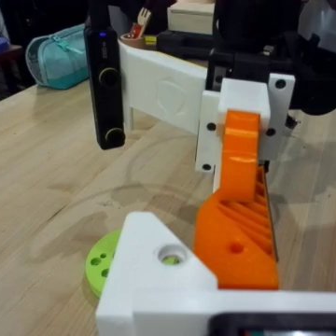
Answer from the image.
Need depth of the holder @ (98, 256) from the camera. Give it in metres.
Around 0.345 metres
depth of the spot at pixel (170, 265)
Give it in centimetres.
Around 8.1 centimetres
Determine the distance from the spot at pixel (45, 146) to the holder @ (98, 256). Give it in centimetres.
Around 26.9 centimetres
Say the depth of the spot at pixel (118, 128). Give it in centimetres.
Around 29.3 centimetres
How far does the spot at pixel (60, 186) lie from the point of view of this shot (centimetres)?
Around 46.8 centimetres
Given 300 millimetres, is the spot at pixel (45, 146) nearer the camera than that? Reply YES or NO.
NO
